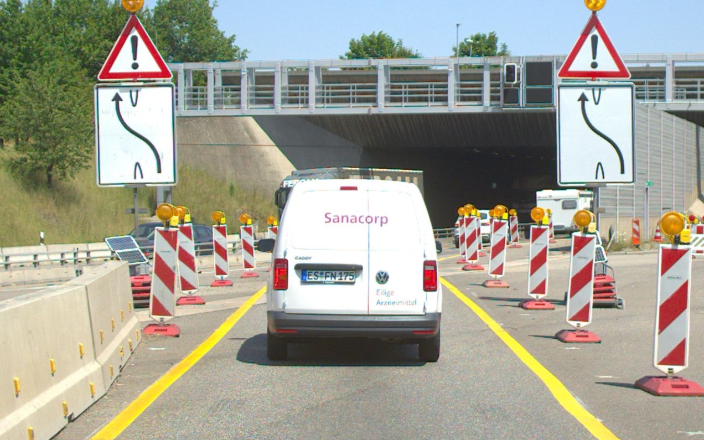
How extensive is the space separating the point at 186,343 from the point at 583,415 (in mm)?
7731

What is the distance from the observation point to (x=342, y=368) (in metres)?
18.4

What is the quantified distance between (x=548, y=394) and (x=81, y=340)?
14.0 feet

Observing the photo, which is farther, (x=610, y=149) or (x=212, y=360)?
(x=610, y=149)

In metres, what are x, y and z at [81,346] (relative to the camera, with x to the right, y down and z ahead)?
(-1.98, 0.92, 14.00)

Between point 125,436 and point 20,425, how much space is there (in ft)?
6.08

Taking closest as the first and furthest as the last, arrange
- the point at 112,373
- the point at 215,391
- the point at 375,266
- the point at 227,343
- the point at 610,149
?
1. the point at 112,373
2. the point at 215,391
3. the point at 375,266
4. the point at 227,343
5. the point at 610,149

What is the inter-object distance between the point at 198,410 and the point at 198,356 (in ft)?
17.0

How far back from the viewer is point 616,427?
1364 cm

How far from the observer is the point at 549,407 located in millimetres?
15947

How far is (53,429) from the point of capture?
1207 centimetres

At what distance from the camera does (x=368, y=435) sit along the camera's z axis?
1304cm

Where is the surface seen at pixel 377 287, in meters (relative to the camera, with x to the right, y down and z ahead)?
(0.24, 0.64, 17.94)

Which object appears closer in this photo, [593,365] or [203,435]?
[203,435]

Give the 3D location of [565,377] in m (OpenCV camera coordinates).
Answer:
(2.00, 1.47, 17.70)

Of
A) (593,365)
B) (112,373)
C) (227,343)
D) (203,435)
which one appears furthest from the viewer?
(227,343)

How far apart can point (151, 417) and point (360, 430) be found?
1.66 m

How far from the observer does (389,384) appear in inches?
662

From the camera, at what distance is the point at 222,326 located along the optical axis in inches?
948

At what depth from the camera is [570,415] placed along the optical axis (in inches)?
572

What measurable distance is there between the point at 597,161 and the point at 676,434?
16.8 metres

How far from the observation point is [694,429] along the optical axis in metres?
13.8

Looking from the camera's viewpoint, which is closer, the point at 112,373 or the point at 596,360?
the point at 112,373
